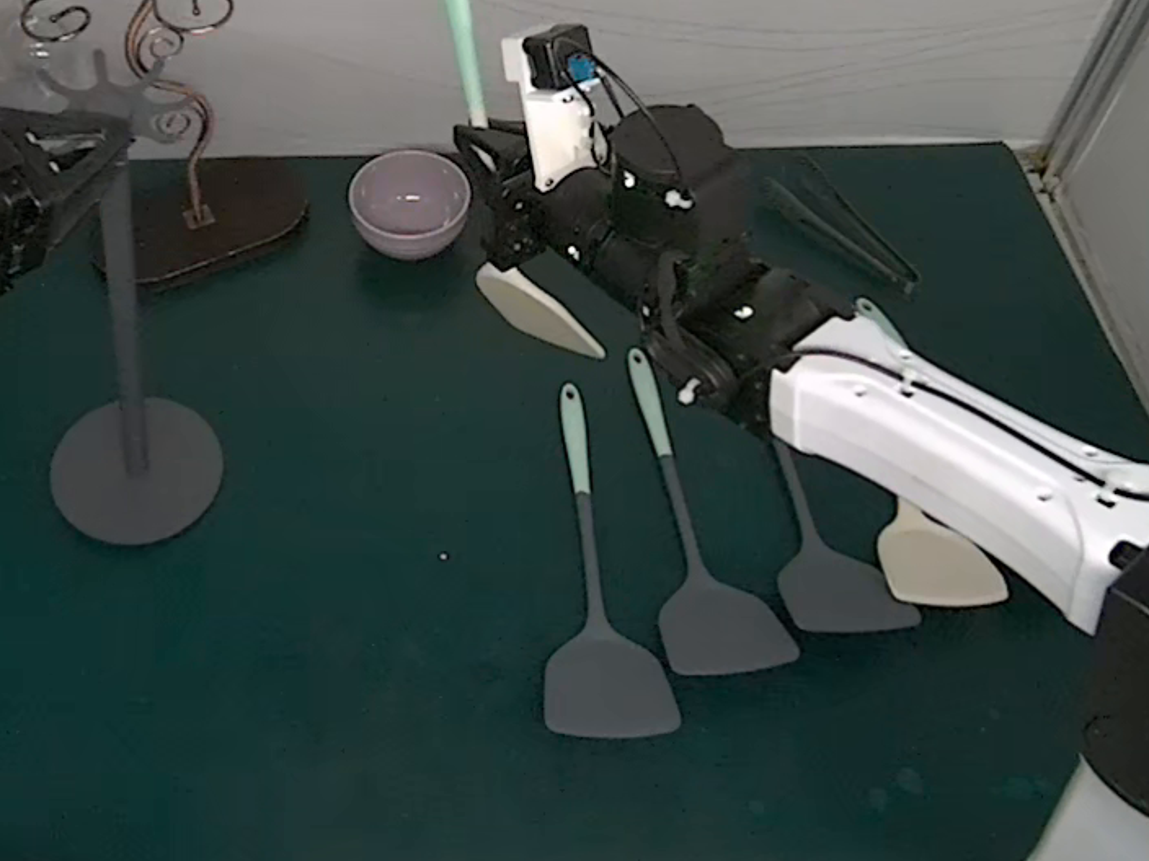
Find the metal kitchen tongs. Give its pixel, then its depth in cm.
(906, 276), 114.3 cm
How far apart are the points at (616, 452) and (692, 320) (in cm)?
38.9
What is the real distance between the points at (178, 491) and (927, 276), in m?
0.716
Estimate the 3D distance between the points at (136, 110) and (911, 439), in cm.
45.6
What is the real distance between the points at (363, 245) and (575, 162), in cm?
46.8
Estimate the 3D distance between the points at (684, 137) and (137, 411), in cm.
50.8
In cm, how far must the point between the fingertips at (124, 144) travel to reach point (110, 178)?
2.2
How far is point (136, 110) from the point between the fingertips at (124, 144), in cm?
2.3
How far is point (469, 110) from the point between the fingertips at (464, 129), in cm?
2.4
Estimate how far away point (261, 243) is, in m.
1.120
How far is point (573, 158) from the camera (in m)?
0.712
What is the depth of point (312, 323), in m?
1.204
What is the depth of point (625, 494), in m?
0.987
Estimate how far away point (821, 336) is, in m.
0.599
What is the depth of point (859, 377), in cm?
57.8
